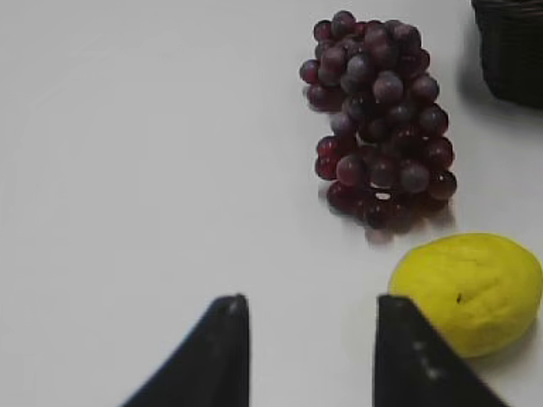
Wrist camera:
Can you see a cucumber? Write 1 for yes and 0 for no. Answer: 0
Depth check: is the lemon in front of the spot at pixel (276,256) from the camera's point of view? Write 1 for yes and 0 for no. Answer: 1
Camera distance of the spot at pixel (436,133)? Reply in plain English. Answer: 406 millimeters from the camera.
